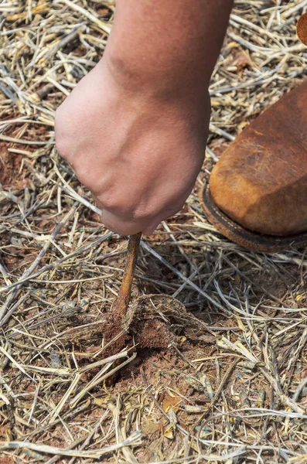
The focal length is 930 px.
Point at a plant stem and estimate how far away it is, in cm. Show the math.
Pixel: (127, 277)
Endpoints: (119, 316), (139, 232)
Apparent size = √((139 − 119)² + (316 − 232)²) = 86 px
Physical size ≈ 5.7 cm
Distance from the camera = focal length × physical size / apparent size = 930 × 5.7 / 86 = 61.6 cm
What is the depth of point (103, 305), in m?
0.662
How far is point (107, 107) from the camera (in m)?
0.482
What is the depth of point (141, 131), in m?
0.482
